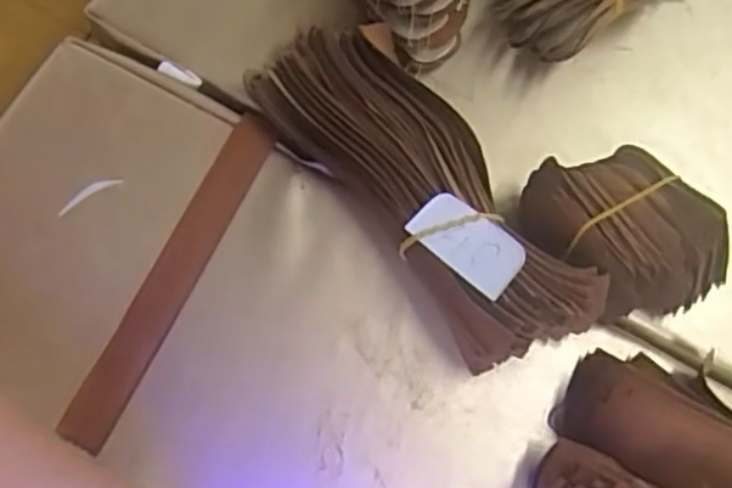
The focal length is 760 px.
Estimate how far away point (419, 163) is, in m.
0.330
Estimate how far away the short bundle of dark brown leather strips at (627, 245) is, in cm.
34.9
